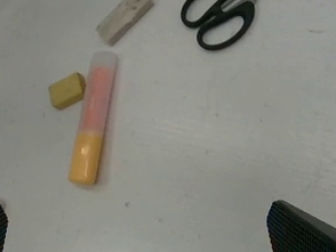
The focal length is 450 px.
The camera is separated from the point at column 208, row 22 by 0.37 meters.
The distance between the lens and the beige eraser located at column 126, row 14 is 0.40 meters.
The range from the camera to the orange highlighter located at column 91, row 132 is 0.37 meters.
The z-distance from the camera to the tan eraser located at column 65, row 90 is 0.40 meters.
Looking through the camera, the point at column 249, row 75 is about 0.35 meters away.
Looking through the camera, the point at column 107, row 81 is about 0.39 meters away.
